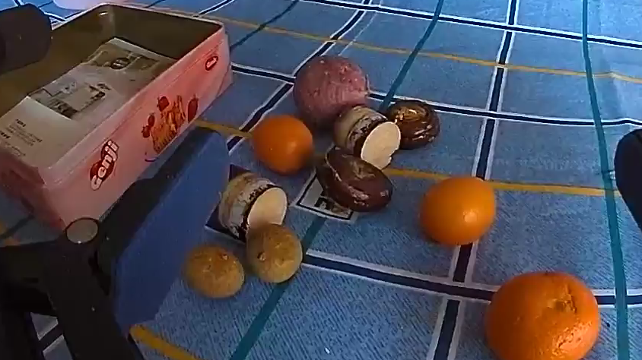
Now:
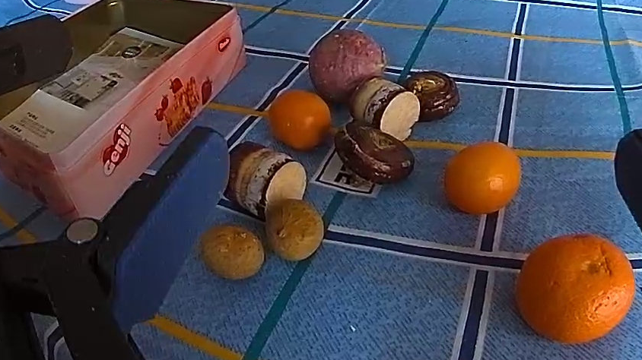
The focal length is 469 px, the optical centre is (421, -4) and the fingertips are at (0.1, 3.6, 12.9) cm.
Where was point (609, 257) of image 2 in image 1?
[575, 295]
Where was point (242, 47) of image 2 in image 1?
[229, 65]
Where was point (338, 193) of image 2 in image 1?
[317, 218]
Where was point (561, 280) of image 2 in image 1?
[527, 316]
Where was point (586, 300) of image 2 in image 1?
[551, 336]
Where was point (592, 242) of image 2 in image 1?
[559, 280]
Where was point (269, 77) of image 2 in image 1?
[255, 97]
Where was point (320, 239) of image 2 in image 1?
[299, 263]
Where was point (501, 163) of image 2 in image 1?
[476, 197]
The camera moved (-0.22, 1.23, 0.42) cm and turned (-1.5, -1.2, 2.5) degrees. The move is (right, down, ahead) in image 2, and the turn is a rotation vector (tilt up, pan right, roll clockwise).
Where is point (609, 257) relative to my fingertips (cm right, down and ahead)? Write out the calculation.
Match in image 1: (575, 295)
Lens distortion: too large to triangulate
Depth by eye ≈ 14.6 cm
Right of the camera ≈ 7.1 cm
Down from the camera ≈ 9.8 cm
From the fingertips = (right, down, depth) - fingertips = (7.1, 9.8, 14.6) - (0.1, 3.6, 12.9) = (7.0, 6.2, 1.7) cm
If I closed now, would that point be between the fingertips? no
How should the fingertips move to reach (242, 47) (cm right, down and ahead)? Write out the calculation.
Match in image 1: (229, 65)
Lens distortion: too large to triangulate
Depth by eye ≈ 34.0 cm
Right of the camera ≈ -13.8 cm
Down from the camera ≈ 3.9 cm
From the fingertips = (right, down, depth) - fingertips = (-13.8, 3.9, 34.0) - (0.1, 3.6, 12.9) = (-13.9, 0.3, 21.1) cm
If I closed now, would that point be between the fingertips? no
